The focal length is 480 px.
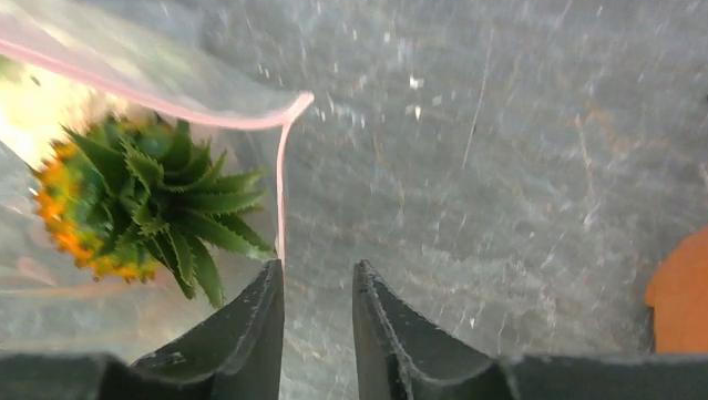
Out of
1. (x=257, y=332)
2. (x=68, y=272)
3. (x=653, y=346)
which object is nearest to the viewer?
(x=257, y=332)

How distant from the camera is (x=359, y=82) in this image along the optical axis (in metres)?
0.380

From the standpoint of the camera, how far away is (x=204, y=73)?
384 millimetres

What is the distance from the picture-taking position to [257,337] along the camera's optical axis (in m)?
0.086

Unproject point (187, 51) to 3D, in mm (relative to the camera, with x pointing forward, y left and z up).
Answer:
(394, 139, 124)

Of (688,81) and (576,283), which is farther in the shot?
(688,81)

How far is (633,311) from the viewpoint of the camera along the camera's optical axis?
0.326 metres

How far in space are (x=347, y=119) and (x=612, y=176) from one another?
195 mm

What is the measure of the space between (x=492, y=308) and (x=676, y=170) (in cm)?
16.4

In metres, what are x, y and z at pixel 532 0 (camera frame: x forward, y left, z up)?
(0.392, -0.140, 0.158)

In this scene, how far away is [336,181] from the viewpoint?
1.178 feet

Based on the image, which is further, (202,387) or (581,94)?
(581,94)

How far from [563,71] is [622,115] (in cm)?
5.3

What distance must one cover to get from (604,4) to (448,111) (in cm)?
15.1

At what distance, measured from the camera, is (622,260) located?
1.100 ft

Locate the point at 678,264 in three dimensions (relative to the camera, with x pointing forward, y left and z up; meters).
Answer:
(0.295, -0.193, -0.039)

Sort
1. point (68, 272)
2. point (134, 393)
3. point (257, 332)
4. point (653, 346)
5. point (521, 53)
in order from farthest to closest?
1. point (521, 53)
2. point (68, 272)
3. point (653, 346)
4. point (257, 332)
5. point (134, 393)

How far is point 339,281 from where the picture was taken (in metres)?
0.339

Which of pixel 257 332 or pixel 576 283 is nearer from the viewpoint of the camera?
pixel 257 332

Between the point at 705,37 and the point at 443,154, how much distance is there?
21.6 cm

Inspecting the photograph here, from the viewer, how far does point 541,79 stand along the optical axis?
37.4 cm

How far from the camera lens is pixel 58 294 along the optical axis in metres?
0.344

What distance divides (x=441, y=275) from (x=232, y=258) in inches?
5.91
